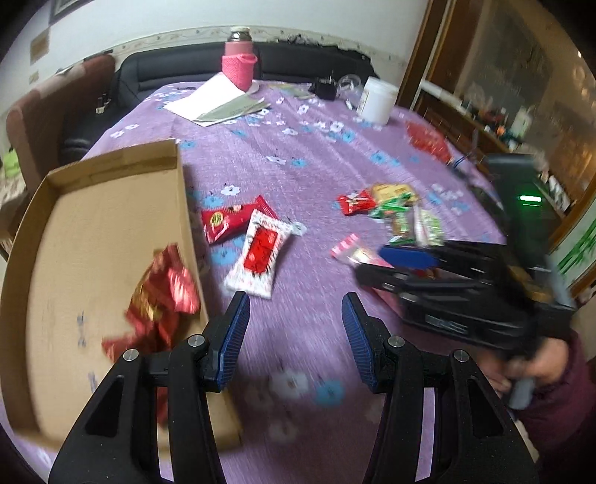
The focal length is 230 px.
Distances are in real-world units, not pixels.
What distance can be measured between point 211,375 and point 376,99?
1.894 feet

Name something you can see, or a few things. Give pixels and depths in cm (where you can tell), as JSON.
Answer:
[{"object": "purple flowered worktop", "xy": [317, 164], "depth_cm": 31.0}, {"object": "cardboard box", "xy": [93, 238]}, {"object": "red foil snack packet", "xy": [160, 298], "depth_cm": 12.7}]

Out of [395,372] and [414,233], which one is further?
[414,233]

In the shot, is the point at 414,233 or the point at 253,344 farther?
the point at 414,233

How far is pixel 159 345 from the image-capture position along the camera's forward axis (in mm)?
123

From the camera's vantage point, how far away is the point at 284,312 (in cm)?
17.3

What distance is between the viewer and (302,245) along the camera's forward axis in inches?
8.55

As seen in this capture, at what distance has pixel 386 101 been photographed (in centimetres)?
43.8

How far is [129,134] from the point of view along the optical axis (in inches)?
11.34

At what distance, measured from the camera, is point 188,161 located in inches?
10.67

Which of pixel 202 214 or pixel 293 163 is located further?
pixel 293 163

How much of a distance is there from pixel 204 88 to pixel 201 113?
15.1cm

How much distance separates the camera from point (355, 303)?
104 millimetres

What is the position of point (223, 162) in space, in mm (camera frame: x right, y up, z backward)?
(-94, 107, -279)

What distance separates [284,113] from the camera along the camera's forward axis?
416 mm

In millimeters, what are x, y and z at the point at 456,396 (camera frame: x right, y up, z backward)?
(48, -46, -44)

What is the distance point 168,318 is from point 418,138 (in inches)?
23.32

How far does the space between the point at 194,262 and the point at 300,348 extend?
0.318 ft
